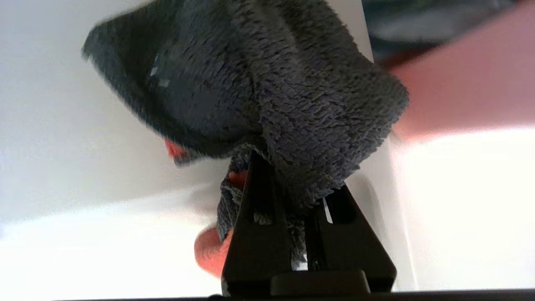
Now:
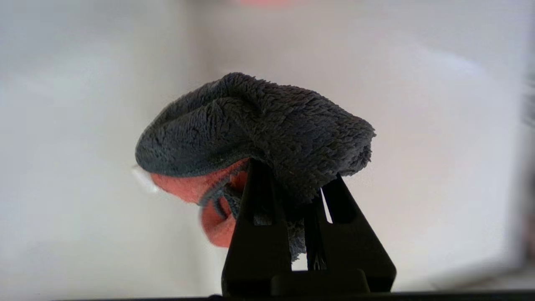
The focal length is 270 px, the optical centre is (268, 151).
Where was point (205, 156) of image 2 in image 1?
moved
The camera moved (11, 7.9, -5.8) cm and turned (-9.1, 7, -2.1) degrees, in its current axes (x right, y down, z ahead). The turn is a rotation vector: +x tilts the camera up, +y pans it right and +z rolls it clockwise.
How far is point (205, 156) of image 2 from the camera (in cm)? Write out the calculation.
In image 1: it moved, so can't triangulate
Depth ≈ 14.8 cm
